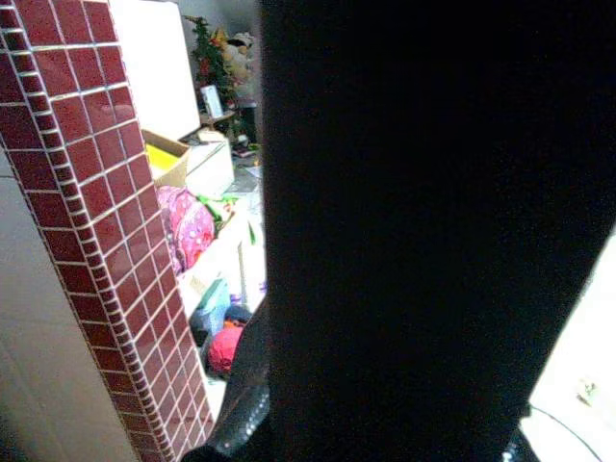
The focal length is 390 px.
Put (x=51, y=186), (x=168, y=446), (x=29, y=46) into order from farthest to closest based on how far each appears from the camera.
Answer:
1. (x=168, y=446)
2. (x=51, y=186)
3. (x=29, y=46)

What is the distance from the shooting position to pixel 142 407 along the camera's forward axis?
63.7 cm

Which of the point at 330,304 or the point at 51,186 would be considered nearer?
the point at 330,304

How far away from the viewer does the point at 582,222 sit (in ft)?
0.185

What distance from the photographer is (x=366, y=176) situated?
0.056 metres

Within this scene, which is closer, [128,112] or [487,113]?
[487,113]

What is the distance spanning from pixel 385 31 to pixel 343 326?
4.4 cm

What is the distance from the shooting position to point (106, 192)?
51.5cm

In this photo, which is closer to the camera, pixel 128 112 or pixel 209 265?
pixel 128 112

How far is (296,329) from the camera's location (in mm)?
65

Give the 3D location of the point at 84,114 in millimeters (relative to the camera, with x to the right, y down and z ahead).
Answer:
(-270, -133, 470)

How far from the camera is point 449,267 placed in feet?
0.190

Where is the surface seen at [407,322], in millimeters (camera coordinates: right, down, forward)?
(15, 15, 61)

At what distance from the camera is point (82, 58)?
1.522 ft

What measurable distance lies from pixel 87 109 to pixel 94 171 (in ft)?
0.249

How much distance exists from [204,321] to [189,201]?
1.247 feet

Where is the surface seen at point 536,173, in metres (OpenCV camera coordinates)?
(0.032, -0.007, 0.055)

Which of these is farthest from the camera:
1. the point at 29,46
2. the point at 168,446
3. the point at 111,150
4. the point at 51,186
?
the point at 168,446

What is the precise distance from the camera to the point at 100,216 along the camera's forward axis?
0.506 metres

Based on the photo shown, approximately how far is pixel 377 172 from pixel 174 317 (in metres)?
0.725

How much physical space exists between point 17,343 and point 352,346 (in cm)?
75.8

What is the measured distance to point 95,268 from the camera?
507mm
